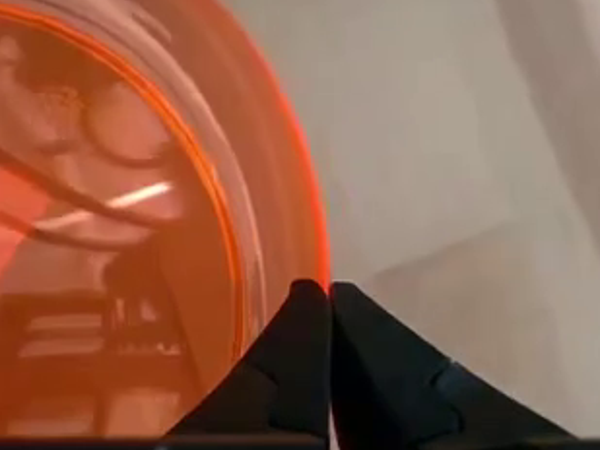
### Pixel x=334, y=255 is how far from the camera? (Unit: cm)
15.7

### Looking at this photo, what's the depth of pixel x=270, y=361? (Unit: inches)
2.9

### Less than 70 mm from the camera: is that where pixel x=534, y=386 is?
no

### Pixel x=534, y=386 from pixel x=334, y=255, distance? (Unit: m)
0.066

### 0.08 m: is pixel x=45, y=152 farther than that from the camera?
yes

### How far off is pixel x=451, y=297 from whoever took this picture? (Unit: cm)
16.6

